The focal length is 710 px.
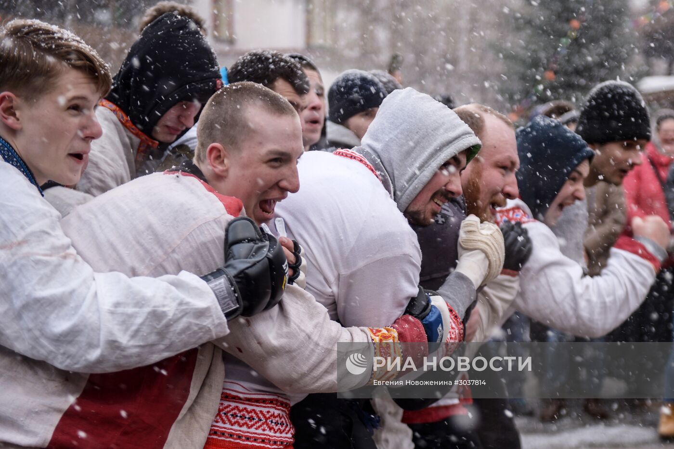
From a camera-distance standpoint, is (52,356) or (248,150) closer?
(52,356)

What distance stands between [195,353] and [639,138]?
3613 millimetres

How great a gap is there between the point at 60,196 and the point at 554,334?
446 centimetres

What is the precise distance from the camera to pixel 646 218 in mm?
3801

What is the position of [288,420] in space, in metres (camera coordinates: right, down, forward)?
(-0.15, 0.62, 2.24)

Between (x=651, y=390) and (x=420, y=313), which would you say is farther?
(x=651, y=390)

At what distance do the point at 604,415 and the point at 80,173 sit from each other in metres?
5.06

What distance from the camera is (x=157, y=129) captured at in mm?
3264

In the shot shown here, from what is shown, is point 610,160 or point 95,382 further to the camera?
point 610,160

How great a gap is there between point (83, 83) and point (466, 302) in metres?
1.61

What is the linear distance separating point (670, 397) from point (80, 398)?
4915mm

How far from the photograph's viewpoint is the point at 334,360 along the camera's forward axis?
2115mm

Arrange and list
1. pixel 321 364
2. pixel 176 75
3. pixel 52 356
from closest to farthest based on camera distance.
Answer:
pixel 52 356 → pixel 321 364 → pixel 176 75

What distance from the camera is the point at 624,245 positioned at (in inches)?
144

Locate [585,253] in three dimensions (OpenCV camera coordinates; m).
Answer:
(1.76, 0.21, 5.05)

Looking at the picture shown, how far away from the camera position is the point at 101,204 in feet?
6.33

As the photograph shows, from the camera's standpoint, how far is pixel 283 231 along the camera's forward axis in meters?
2.44

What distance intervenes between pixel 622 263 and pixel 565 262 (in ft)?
1.16

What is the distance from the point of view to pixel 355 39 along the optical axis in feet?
80.5

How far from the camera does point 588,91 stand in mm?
12758

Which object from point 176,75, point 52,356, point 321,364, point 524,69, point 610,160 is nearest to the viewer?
point 52,356

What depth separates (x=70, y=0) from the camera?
13.2m

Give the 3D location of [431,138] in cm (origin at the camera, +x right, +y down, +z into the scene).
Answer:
(36, -33, 274)
